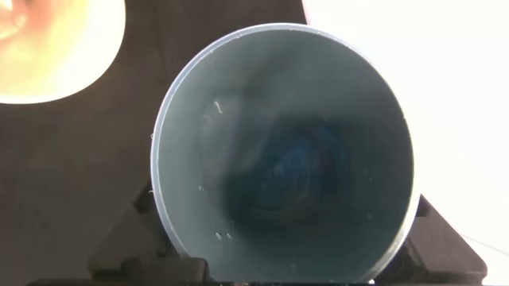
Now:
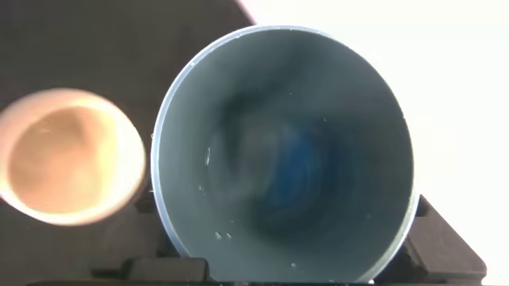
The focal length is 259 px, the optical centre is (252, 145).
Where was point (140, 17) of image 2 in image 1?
out of view
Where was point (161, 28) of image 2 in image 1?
out of view
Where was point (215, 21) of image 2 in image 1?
out of view
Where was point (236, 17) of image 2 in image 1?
out of view
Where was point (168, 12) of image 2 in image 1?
out of view
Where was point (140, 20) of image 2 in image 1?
out of view
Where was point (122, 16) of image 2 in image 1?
out of view
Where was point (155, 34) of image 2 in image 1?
out of view
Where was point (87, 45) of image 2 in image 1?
out of view
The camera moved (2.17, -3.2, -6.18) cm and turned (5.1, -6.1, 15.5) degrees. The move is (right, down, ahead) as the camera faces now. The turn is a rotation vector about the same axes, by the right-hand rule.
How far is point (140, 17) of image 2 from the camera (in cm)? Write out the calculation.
In image 1: out of view, so can't triangulate
Estimated depth ≈ 28.3 cm
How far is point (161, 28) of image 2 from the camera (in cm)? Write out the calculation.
In image 1: out of view, so can't triangulate
Estimated depth ≈ 30.3 cm
